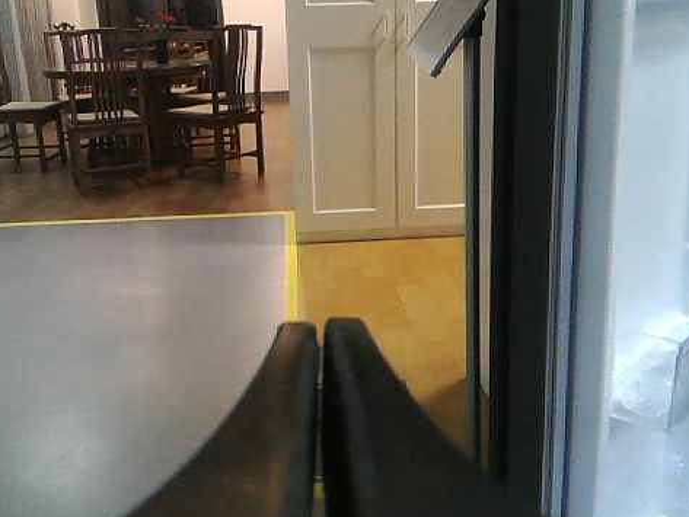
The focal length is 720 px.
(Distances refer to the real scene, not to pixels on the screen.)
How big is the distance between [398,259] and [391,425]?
3.168 meters

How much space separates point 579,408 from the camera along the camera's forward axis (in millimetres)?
655

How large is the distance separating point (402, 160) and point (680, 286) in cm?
266.8

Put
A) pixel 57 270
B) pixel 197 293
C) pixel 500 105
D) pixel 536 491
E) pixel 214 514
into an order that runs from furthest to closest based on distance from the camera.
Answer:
pixel 57 270 → pixel 197 293 → pixel 536 491 → pixel 500 105 → pixel 214 514

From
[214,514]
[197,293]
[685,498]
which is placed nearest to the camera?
[214,514]

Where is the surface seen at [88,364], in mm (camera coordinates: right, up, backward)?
(-827, -341, -2348)

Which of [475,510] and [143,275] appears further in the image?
[143,275]

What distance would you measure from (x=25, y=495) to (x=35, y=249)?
6.883 feet

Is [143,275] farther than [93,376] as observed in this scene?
Yes

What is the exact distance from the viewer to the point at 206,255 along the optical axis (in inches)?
133.25

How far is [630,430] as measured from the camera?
2.512ft

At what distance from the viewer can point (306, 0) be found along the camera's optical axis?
3.191m

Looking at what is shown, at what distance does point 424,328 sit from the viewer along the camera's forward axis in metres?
2.541

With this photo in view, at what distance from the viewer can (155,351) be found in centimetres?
242.8

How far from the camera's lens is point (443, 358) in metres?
2.316

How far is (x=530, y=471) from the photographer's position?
68.5cm

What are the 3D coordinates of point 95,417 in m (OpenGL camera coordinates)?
(-0.695, -0.441, -2.044)

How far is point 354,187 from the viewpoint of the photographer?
3.488m

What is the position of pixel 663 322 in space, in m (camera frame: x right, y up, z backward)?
(0.336, -0.066, -0.787)

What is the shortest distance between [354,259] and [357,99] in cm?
75.4

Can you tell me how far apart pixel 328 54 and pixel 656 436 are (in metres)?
2.706

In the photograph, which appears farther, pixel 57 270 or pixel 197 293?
pixel 57 270

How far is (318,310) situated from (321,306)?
0.160 ft
